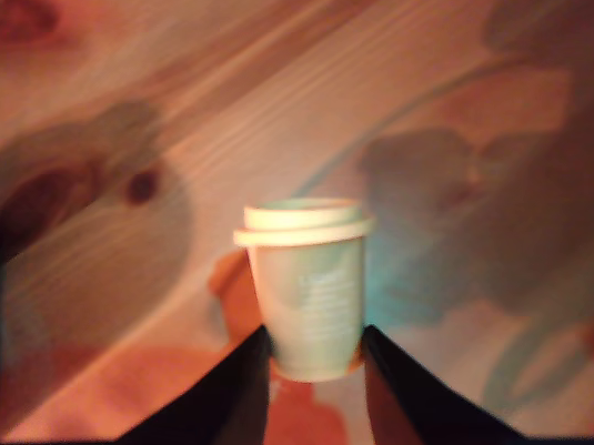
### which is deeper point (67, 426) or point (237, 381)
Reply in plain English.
It would be point (67, 426).

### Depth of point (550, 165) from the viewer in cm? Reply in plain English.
Depth: 21.5 cm.

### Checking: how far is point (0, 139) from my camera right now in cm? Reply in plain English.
Estimated at 19.6 cm.

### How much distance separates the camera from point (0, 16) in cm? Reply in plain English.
Approximately 20.4 cm.

